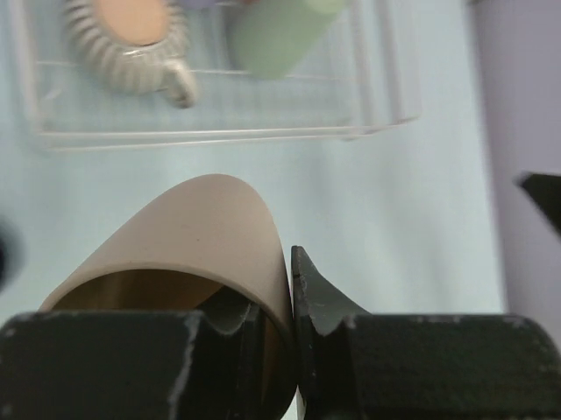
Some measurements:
Input: What distance is pixel (347, 204) from the camera at in inches?
Output: Roughly 20.7 inches from the viewpoint.
Input: Could you estimate how far pixel (420, 194) is from the camera in inches?
Output: The depth is 23.7 inches.
Input: How far do you reckon pixel (417, 23) is from pixel (252, 171) in inches?
Output: About 17.4 inches apart.
